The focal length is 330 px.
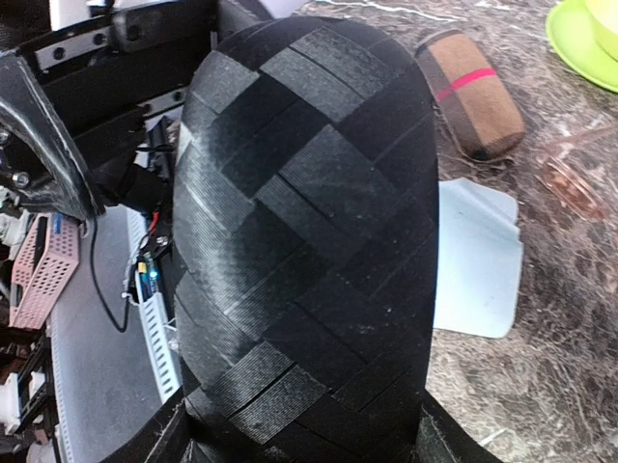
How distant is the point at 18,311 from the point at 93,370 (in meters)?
0.331

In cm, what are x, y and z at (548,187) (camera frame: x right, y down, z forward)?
(19.4, -3.5, 20.7)

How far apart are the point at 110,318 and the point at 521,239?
53.4 centimetres

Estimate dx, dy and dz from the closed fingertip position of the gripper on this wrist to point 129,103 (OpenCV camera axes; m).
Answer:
(-0.080, -0.112, 0.040)

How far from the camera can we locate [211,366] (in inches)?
2.56

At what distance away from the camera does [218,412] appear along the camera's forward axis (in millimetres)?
66

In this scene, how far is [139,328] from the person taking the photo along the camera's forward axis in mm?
398

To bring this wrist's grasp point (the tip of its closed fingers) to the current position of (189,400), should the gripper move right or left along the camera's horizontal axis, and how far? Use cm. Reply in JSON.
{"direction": "left", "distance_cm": 2.7}

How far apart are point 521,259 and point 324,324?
0.212m

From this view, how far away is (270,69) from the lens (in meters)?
0.061

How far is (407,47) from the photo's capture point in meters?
0.329

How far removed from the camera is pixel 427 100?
66mm

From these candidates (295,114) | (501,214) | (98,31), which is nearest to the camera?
(295,114)

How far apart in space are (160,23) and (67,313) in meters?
0.653

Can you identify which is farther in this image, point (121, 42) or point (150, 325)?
point (150, 325)

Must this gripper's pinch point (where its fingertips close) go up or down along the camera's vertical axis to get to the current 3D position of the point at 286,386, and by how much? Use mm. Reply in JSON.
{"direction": "up", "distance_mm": 20}

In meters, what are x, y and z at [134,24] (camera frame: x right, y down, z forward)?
(-0.071, -0.090, 0.111)

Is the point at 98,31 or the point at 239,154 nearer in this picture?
the point at 239,154

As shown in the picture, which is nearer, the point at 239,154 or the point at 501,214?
the point at 239,154

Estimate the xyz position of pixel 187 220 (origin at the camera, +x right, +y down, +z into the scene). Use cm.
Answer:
(-2.3, -0.2, 6.4)

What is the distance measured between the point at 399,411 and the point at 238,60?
0.282 ft

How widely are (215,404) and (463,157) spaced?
0.875 ft

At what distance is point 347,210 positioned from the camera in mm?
61

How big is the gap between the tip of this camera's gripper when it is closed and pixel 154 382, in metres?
0.336

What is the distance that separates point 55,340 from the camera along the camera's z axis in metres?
0.553

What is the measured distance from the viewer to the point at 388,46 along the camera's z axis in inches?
2.51

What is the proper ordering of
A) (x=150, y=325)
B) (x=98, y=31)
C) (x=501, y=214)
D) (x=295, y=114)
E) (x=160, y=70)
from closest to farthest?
(x=295, y=114), (x=98, y=31), (x=160, y=70), (x=501, y=214), (x=150, y=325)
